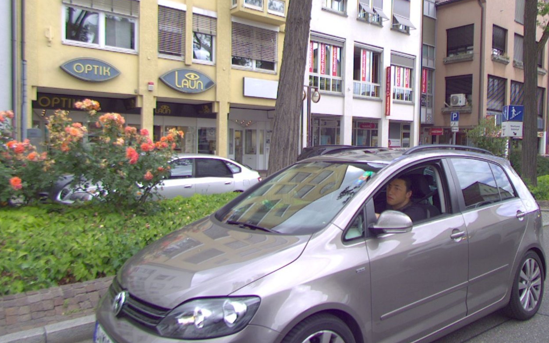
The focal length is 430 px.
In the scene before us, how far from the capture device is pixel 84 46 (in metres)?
16.0

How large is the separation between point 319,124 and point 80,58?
1371cm

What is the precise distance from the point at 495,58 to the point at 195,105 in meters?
19.9

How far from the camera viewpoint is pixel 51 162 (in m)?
5.77

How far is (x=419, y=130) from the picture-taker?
2712 cm

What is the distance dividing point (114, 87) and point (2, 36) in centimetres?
356

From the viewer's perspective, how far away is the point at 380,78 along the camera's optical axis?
25.1 m

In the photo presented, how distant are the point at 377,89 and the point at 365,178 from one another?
2375cm

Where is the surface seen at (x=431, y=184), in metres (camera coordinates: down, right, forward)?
(0.11, 1.33, 3.55)

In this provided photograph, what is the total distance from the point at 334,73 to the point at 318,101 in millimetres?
1947

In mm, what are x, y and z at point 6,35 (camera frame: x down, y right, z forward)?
(-4177, -8433, 14658)

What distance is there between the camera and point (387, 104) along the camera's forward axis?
81.8 feet

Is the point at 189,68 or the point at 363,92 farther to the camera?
the point at 363,92

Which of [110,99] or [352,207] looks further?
[110,99]

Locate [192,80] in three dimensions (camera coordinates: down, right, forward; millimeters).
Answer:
(-3599, -3314, 18158)

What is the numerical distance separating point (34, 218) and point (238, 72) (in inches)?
594

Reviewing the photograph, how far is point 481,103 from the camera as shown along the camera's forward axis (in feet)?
88.7

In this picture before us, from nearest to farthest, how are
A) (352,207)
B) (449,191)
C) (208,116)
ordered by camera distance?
(449,191), (352,207), (208,116)

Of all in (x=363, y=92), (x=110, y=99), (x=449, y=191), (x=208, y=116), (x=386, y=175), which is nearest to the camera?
(x=386, y=175)

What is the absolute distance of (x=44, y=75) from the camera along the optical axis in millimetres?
15414

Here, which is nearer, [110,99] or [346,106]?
[110,99]

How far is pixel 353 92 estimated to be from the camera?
2671 centimetres

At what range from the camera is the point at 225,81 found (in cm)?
1908
